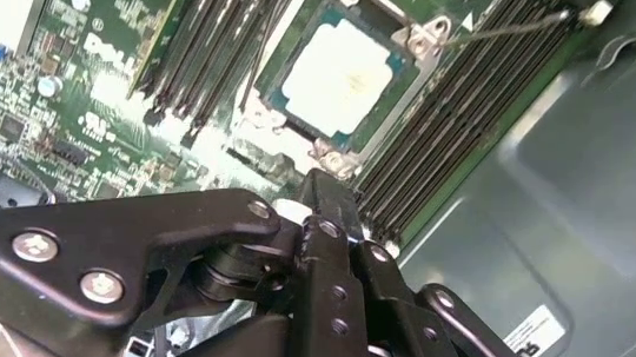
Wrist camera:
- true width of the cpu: 0.04 m.
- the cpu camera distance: 0.23 m.
